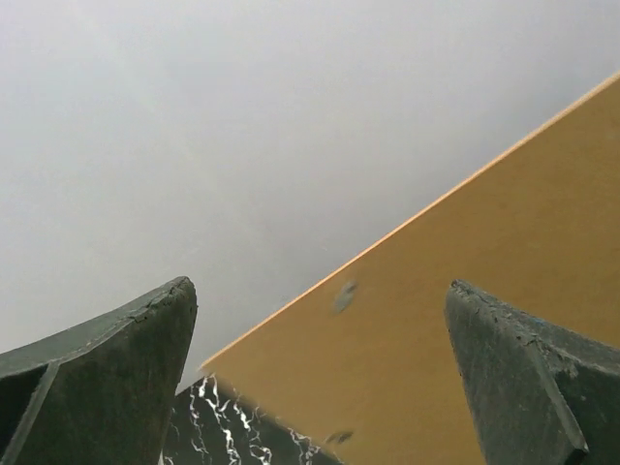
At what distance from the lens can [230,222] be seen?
2.059ft

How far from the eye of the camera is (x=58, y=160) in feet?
1.648

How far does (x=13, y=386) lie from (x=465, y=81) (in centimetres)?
71.5

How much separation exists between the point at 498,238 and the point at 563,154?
5.3 cm

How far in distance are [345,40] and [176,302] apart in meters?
0.516

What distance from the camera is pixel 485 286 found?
0.239 meters

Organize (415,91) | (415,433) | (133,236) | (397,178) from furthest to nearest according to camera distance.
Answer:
(397,178) > (415,91) > (133,236) > (415,433)

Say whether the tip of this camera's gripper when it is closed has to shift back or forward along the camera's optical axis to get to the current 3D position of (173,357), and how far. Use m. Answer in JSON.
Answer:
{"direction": "back", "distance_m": 0.020}

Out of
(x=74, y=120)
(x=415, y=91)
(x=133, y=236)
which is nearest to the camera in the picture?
(x=74, y=120)

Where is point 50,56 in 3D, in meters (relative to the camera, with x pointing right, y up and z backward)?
(-0.276, 0.188, -0.454)

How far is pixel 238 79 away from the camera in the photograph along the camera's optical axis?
53.3 centimetres

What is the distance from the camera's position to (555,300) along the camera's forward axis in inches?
9.61

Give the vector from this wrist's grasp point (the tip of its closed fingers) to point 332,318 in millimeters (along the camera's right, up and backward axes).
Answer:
(10, -32, -99)

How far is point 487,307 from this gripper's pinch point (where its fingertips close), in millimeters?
59

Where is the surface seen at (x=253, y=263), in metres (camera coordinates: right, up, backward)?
(-0.091, -0.049, -0.682)

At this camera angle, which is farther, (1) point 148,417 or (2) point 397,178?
(2) point 397,178

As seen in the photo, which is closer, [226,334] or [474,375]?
[474,375]

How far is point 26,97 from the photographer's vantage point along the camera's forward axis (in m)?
0.463

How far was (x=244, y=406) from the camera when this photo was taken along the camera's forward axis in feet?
2.241

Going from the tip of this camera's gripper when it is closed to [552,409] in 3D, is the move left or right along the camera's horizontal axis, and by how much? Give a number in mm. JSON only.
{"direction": "right", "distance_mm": 44}

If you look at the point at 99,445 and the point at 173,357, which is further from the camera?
the point at 173,357

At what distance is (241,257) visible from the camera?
667mm

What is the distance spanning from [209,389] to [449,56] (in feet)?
2.214

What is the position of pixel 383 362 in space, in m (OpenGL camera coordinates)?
(0.048, -0.085, -0.270)

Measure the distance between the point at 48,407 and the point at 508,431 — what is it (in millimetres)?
97

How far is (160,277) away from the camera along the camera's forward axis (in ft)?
2.065

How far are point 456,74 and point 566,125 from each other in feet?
1.677
